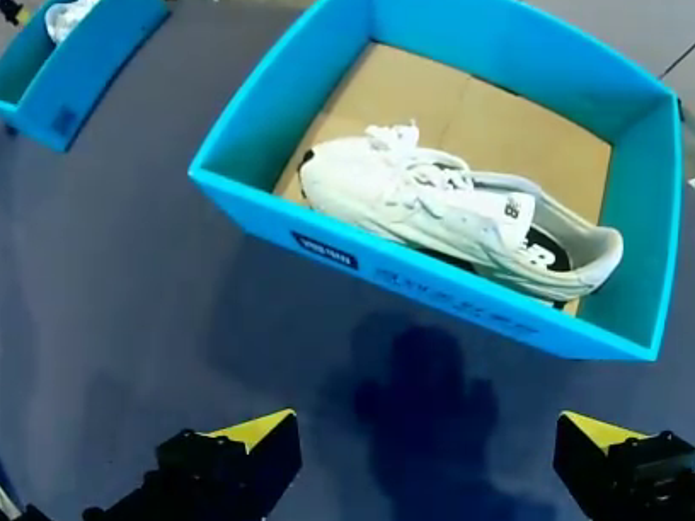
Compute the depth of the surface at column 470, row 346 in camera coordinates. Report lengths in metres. around 0.332 m
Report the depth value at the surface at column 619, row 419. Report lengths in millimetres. around 295 mm
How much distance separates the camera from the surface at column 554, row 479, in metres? around 0.290 m
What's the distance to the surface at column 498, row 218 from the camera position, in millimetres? around 247 mm
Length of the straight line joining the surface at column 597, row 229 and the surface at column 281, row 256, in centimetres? around 29.8 cm
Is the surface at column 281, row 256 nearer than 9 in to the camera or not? no
